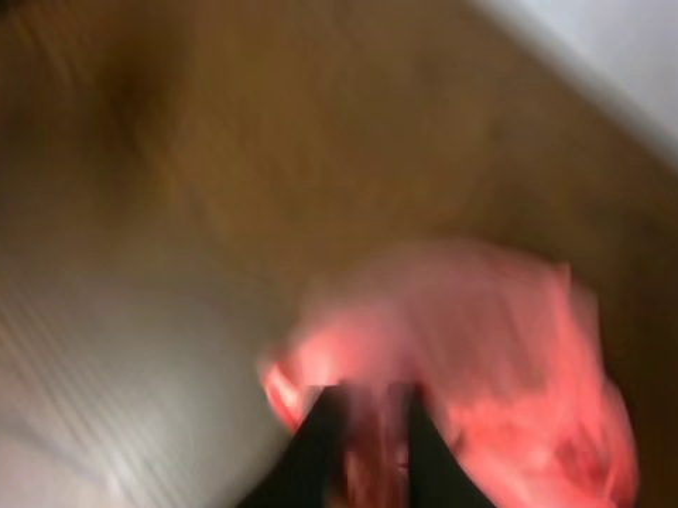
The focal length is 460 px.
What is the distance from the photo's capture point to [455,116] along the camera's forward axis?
1.313 feet

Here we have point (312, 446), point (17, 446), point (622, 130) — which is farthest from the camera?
point (622, 130)

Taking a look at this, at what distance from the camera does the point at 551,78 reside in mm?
408

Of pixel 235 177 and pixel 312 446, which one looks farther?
pixel 235 177

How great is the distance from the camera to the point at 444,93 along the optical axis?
0.405 metres

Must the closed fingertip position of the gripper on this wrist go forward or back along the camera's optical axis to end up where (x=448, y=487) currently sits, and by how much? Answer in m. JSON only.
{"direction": "back", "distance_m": 0.035}

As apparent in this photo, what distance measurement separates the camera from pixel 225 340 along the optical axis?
1.182 ft

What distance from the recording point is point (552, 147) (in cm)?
39.3

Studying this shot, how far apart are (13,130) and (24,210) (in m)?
0.074

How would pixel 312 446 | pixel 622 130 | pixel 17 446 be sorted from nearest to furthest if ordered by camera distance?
pixel 312 446 → pixel 17 446 → pixel 622 130

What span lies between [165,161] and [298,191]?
0.115 metres

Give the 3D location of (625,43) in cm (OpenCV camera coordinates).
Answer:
(24.3, -18.0, 37.2)

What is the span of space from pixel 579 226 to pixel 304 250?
23.3 cm

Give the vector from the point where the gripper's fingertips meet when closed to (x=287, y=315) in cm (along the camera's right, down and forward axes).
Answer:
(-4.5, 1.4, 26.9)

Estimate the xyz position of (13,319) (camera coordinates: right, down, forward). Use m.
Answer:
(-0.250, 0.051, 0.366)

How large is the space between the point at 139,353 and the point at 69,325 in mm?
59

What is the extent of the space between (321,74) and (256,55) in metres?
0.061

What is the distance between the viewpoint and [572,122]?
0.398 m

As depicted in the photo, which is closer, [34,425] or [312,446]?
[312,446]

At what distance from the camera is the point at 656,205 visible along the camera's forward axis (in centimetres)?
38.0

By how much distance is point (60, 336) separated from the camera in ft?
1.190

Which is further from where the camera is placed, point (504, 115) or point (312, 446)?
point (504, 115)

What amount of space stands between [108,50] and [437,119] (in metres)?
0.299

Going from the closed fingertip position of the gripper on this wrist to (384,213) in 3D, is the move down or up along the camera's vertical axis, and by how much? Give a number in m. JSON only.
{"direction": "up", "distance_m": 0.068}

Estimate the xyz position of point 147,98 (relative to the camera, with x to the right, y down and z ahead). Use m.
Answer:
(-0.166, -0.136, 0.406)

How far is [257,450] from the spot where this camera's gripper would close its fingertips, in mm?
279

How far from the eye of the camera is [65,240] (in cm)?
37.9
